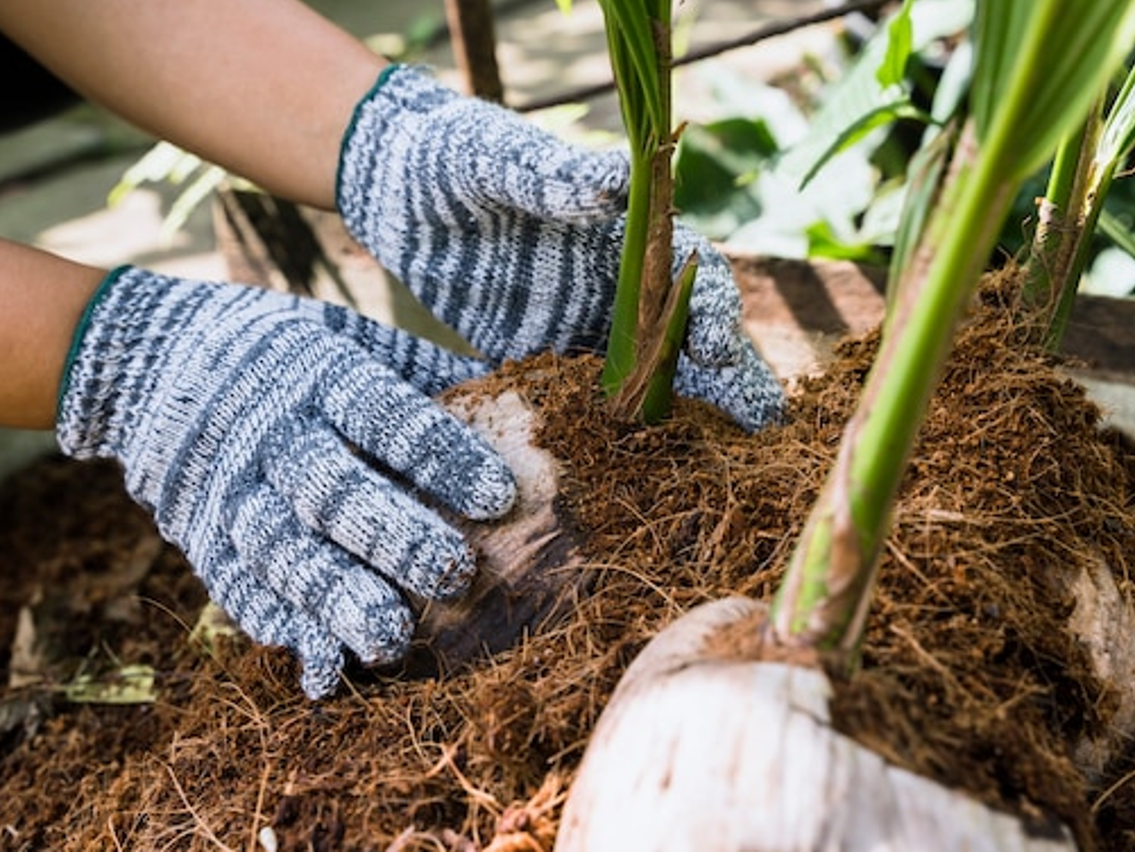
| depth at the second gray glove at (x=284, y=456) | 758 mm. |
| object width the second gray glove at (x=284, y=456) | 126 mm. |
